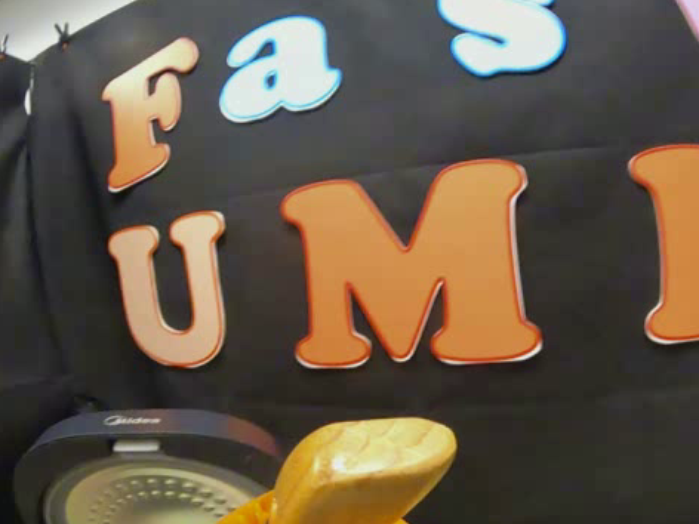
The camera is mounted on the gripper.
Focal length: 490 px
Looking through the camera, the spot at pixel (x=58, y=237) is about 98.0 cm away.
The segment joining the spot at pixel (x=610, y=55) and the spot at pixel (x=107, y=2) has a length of 120.2 cm.
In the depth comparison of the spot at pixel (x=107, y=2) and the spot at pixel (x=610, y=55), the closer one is the spot at pixel (x=610, y=55).
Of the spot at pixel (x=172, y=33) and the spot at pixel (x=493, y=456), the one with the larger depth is the spot at pixel (x=172, y=33).
